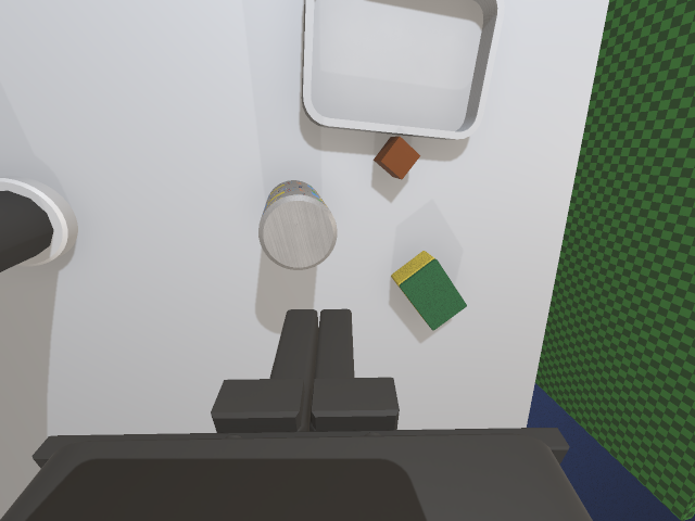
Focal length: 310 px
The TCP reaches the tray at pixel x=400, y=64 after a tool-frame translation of 0.074 m right, 0.116 m up and 0.291 m forward.
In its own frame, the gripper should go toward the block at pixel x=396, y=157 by 0.070 m right and 0.026 m up.
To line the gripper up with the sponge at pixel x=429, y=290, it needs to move 0.122 m right.
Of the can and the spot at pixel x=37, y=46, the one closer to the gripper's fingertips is the can.
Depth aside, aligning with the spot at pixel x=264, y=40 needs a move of 0.066 m left and 0.135 m up.
